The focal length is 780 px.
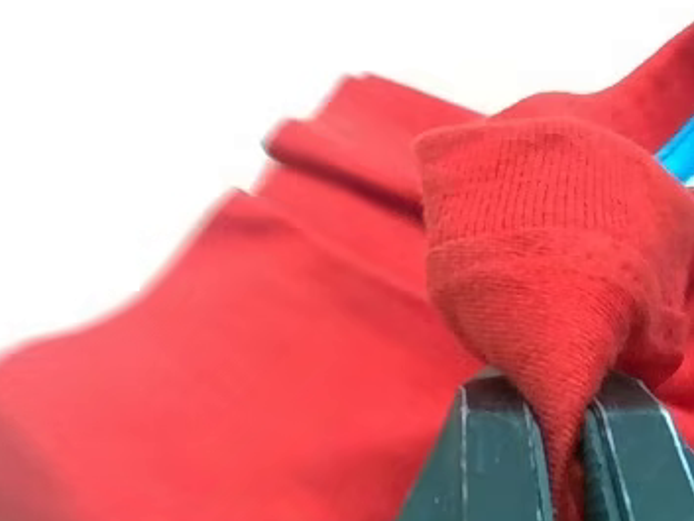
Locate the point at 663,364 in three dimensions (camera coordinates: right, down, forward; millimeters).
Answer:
(40, 13, 94)

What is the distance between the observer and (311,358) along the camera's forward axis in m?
0.15

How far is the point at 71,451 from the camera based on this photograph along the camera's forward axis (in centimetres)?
13.8

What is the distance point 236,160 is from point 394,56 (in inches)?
3.89

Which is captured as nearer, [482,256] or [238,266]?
[482,256]

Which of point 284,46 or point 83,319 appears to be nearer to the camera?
point 83,319

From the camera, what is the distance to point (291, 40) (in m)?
0.31

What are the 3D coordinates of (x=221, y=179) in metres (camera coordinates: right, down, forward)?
(-0.035, -0.023, 0.233)

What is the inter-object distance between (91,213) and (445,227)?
0.14 m

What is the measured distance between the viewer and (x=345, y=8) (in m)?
0.34

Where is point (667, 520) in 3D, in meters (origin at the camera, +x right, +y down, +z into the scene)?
(0.027, 0.022, 0.060)

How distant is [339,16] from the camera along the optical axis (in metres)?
0.33

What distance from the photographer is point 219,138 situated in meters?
0.25

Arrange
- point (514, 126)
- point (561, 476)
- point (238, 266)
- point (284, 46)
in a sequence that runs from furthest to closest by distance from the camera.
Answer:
1. point (284, 46)
2. point (238, 266)
3. point (514, 126)
4. point (561, 476)

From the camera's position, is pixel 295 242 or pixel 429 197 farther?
pixel 295 242

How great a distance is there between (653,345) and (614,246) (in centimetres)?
1.4

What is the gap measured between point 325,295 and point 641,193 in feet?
0.28

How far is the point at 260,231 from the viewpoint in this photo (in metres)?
0.20

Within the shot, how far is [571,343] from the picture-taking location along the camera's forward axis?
0.244 ft

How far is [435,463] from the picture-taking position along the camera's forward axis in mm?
70

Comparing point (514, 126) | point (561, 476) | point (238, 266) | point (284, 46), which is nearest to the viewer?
point (561, 476)

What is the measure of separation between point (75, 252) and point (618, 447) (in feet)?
0.55
